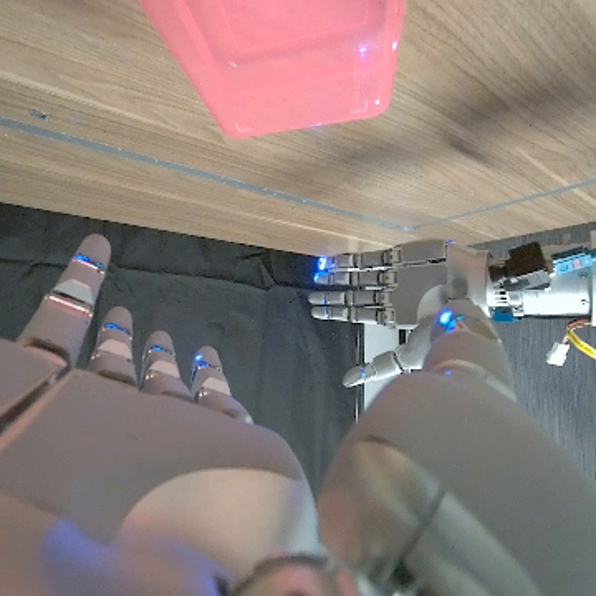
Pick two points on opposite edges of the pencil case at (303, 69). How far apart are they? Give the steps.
Actual span ≈ 12.3 cm
Endpoints: (182, 69), (394, 69)
Apparent span = 394 − 182 = 212 px
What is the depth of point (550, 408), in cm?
166.5
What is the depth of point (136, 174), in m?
0.464
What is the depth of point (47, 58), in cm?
27.6
